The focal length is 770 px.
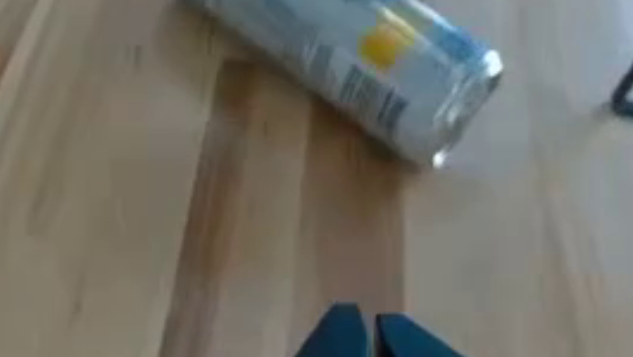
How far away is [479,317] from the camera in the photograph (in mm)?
300

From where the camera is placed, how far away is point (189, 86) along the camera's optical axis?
346 millimetres

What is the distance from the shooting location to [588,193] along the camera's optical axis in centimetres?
35.7

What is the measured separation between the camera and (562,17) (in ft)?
1.452

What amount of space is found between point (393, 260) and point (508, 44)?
166 millimetres

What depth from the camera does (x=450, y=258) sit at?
316 mm

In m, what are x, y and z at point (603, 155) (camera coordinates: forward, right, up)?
(0.376, 0.140, 0.011)

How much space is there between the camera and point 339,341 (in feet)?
0.294

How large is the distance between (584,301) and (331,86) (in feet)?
0.452

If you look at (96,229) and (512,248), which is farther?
(512,248)

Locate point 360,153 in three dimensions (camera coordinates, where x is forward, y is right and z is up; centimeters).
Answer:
(34.2, 2.0, 1.1)

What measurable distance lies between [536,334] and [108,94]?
0.668ft

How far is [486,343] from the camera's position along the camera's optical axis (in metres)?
0.293

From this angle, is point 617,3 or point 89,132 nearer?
point 89,132

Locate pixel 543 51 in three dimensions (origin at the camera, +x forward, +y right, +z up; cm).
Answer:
(41.9, 12.3, 6.8)

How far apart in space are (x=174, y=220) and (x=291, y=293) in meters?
0.054

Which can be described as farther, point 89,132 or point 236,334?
point 89,132

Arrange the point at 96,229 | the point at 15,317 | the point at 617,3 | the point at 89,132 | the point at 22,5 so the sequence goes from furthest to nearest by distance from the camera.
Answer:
the point at 617,3
the point at 22,5
the point at 89,132
the point at 96,229
the point at 15,317

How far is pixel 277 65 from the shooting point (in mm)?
367

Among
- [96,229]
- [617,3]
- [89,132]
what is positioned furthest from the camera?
[617,3]

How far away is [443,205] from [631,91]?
0.151 meters

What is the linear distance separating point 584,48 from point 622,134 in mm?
64

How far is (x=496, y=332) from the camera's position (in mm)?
297
